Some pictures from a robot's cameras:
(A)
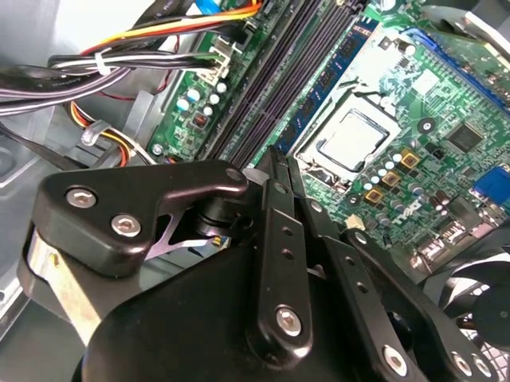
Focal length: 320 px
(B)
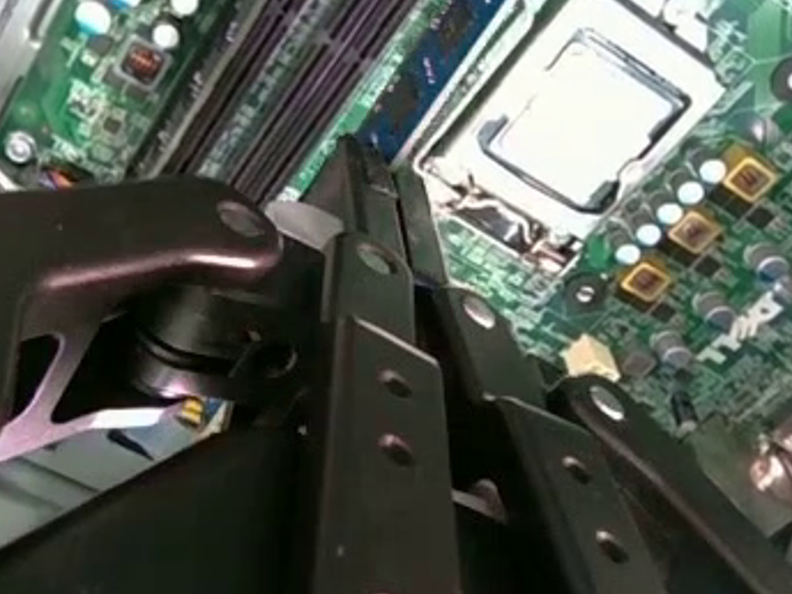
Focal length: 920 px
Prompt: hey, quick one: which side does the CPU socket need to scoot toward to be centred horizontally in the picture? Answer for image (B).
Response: Left

